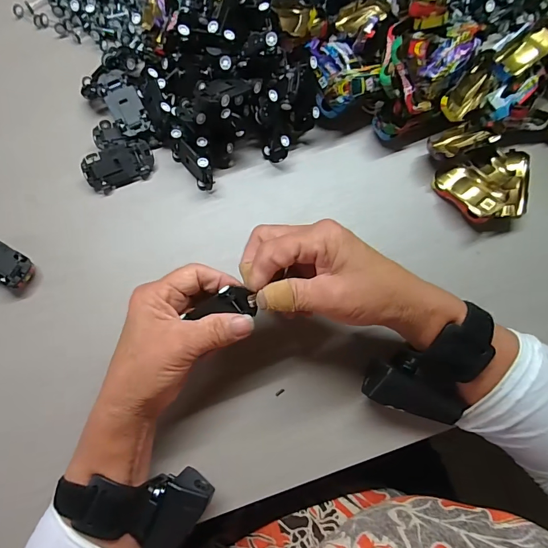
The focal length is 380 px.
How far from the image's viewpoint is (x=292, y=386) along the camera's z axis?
0.321 meters

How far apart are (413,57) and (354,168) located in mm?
105

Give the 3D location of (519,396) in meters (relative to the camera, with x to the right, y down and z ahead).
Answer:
(0.167, 0.085, 0.262)

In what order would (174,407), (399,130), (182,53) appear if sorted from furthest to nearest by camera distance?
(399,130)
(182,53)
(174,407)

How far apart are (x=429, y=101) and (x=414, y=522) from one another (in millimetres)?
350

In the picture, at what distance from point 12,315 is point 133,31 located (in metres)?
0.308

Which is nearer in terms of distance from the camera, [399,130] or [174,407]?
[174,407]

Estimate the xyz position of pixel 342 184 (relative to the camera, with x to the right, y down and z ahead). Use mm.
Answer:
(64, -84, 373)

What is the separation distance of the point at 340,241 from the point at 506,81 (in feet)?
0.781

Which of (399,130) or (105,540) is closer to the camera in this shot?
(105,540)

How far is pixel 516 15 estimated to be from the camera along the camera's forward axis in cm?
42.2

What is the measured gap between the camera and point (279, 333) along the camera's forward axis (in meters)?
0.329

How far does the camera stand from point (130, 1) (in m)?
0.399

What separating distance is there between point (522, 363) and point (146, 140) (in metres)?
0.359

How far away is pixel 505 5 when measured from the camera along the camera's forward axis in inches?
16.36

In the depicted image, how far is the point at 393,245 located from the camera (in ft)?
1.200

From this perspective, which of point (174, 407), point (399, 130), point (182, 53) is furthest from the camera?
point (399, 130)

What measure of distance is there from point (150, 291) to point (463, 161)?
30.6cm

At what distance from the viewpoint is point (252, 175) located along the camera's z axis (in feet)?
1.206

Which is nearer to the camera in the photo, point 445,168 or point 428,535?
point 428,535

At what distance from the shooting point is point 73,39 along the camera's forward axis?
1.300 feet

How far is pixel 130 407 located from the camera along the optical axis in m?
0.235

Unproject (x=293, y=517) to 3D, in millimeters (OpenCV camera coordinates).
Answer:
(17, 224, 329)
